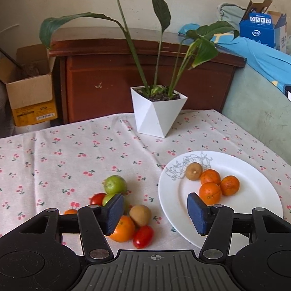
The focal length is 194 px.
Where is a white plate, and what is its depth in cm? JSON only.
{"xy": [254, 194], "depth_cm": 29.2}
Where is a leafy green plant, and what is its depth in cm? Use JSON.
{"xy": [161, 7], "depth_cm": 31.5}
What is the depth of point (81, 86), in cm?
34.4
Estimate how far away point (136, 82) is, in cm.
39.6
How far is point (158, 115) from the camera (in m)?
0.35
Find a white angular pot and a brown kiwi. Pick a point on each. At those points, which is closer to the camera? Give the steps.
White angular pot: at (157, 115), depth ≈ 35.3 cm
Brown kiwi: at (140, 215), depth ≈ 21.9 cm
Comparison: 21.9 < 35.3
Closer: brown kiwi
